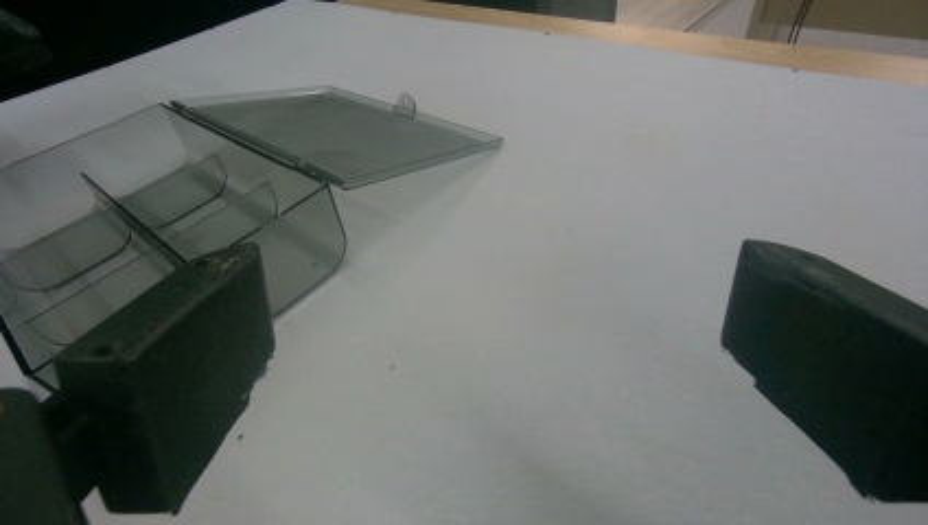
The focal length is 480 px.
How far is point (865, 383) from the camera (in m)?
0.063
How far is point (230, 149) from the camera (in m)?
0.266
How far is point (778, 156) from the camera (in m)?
0.263
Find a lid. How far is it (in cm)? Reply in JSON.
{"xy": [349, 138], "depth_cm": 32.8}
